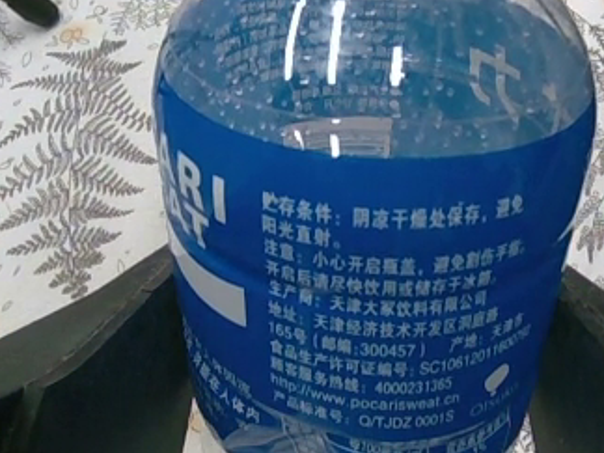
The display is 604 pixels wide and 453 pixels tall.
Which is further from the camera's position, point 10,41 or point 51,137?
point 10,41

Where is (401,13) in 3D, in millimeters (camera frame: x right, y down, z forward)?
(12, -25, 82)

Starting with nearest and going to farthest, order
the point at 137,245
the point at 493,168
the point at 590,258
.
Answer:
the point at 493,168 < the point at 590,258 < the point at 137,245

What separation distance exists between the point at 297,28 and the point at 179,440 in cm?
8.0

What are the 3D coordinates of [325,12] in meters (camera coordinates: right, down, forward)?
(0.003, -0.025, 0.083)

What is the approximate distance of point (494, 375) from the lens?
0.10 m

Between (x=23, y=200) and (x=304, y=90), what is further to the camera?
(x=23, y=200)

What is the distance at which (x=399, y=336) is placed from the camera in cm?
9.0

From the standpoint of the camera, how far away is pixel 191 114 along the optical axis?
8.8 cm

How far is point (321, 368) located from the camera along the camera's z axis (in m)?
0.10

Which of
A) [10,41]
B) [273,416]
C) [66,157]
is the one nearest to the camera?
[273,416]

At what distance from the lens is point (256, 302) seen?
9.4 cm

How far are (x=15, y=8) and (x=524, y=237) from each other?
41.2 cm

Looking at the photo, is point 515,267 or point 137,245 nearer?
point 515,267

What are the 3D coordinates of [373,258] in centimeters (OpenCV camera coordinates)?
(0.8, 0.4, 8.4)

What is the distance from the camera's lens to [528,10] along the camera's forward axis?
0.288 feet

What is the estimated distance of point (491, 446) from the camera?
0.11 meters

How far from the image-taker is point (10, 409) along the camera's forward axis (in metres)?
0.07

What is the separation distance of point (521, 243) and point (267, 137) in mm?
33

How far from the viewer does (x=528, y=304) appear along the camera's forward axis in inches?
3.74

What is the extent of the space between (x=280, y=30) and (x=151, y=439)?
0.07m

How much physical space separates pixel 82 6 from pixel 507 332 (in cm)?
41.4

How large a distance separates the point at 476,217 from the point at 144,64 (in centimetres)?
36.9
